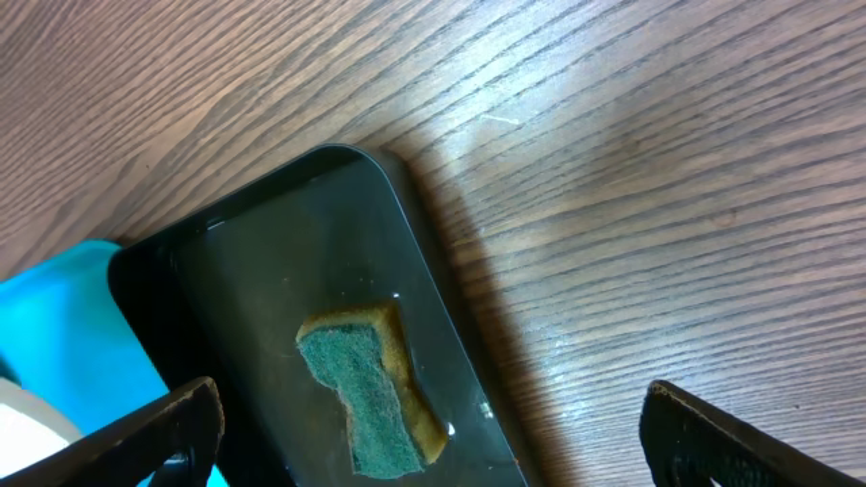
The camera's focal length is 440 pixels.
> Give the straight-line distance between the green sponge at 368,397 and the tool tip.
14.4 cm away.
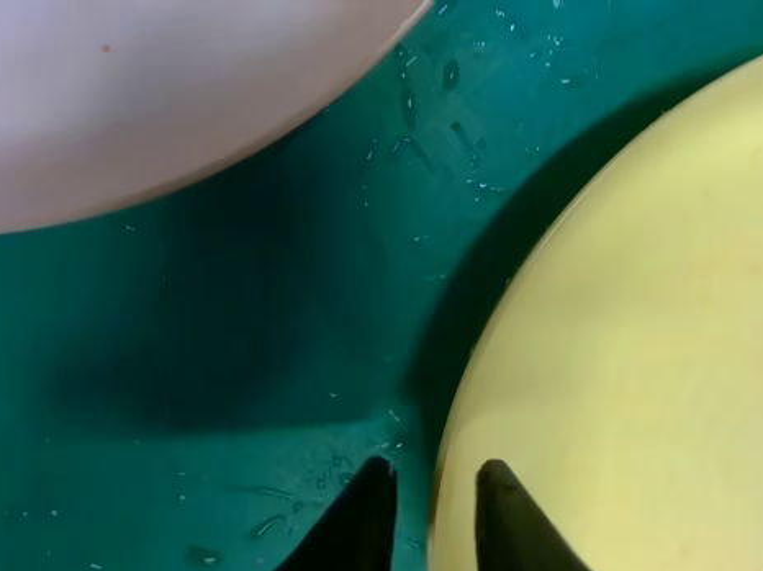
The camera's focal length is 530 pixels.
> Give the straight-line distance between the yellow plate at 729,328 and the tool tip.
7.8 cm away.
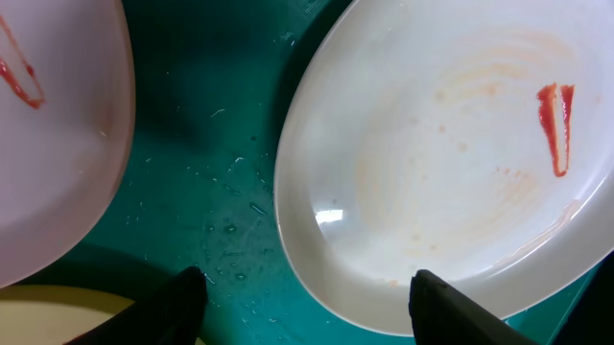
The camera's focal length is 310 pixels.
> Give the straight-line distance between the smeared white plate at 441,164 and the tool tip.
8.6 cm away.
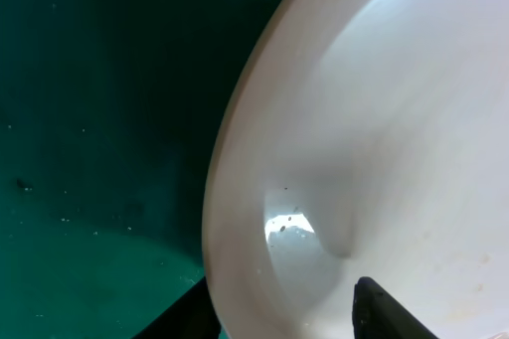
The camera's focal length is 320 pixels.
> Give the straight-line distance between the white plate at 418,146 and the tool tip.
5.7 cm away.
